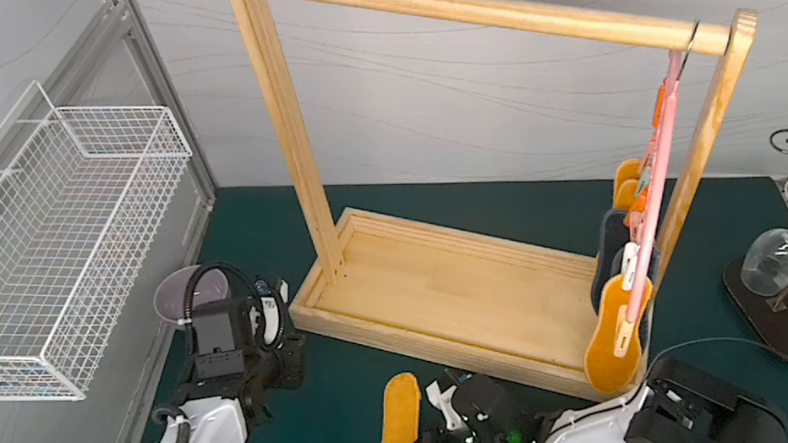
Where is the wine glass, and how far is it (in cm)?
(774, 262), 87.0 cm
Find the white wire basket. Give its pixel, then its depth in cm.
(24, 273), 70.3 cm
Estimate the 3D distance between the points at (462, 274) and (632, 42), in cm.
60.0
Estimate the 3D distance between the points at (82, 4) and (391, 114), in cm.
49.4
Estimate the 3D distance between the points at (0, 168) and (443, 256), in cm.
64.6
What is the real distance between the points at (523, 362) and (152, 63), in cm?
77.5
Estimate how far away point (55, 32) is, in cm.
82.0
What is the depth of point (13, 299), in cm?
68.5
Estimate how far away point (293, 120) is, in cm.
82.1
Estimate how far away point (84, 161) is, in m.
0.820
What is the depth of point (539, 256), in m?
1.090
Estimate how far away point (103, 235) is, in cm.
63.7
